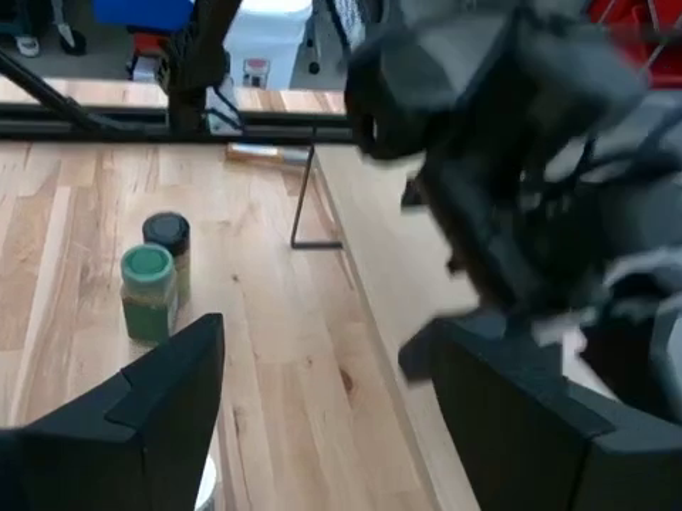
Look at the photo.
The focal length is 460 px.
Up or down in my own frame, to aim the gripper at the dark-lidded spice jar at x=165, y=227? down
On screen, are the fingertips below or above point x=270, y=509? above
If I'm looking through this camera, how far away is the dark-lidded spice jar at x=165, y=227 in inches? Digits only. 17.2
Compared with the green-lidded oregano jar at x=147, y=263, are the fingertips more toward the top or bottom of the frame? bottom
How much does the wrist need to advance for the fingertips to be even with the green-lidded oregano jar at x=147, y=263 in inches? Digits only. 11.1
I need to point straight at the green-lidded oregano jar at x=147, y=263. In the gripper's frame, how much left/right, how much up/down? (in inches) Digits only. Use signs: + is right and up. -5.2, -3.5
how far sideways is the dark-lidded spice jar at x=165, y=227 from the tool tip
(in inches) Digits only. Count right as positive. -4.9
